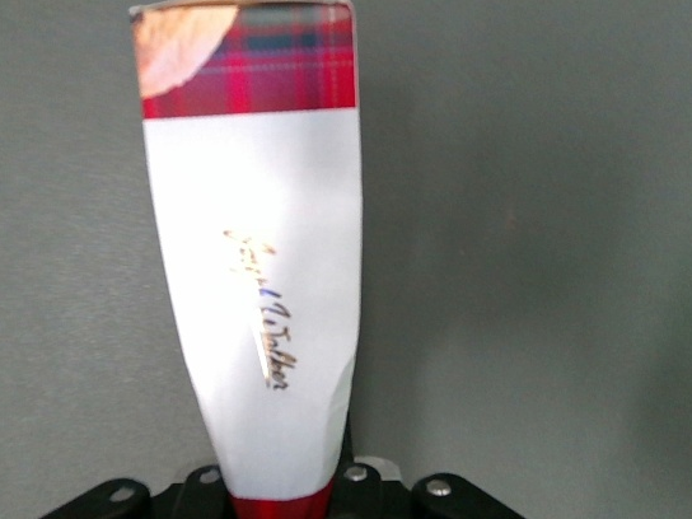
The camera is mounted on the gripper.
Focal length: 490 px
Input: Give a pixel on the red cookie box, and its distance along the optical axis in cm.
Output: (252, 277), 8.3 centimeters
